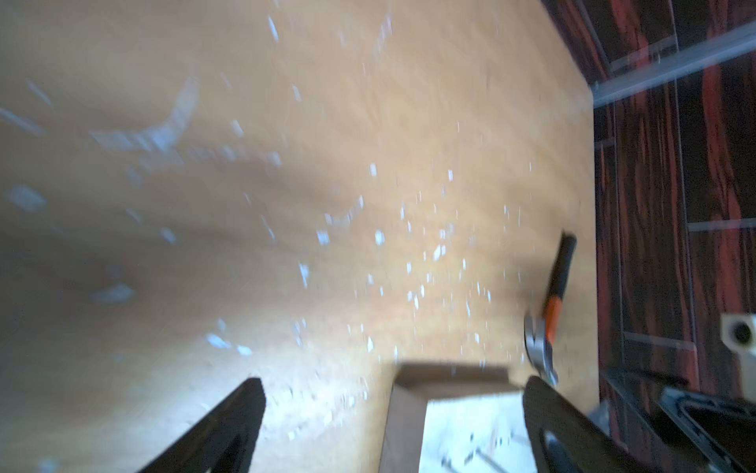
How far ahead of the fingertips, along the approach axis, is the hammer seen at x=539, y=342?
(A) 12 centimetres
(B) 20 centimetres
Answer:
B
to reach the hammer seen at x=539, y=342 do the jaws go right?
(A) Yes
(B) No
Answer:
A
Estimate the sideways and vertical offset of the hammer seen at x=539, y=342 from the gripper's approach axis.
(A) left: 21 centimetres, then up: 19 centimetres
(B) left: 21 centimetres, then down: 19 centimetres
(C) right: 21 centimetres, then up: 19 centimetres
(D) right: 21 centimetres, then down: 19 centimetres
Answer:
D
